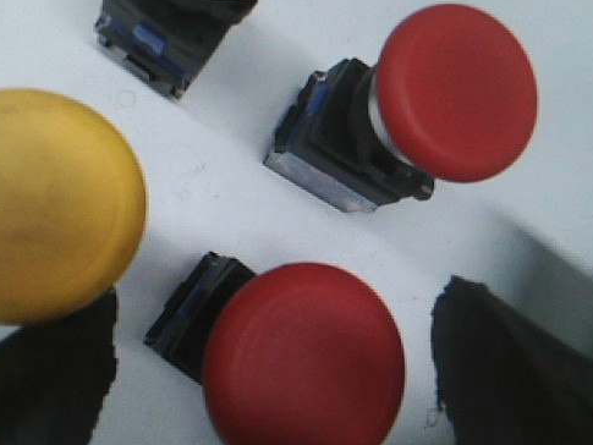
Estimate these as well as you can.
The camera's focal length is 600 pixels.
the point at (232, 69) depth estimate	7.3 in.
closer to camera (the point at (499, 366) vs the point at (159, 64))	The point at (499, 366).
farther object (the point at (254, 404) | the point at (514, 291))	The point at (514, 291).
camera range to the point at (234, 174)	7.2 in.
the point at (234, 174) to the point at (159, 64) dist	1.6 in.
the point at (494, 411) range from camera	3.9 in.
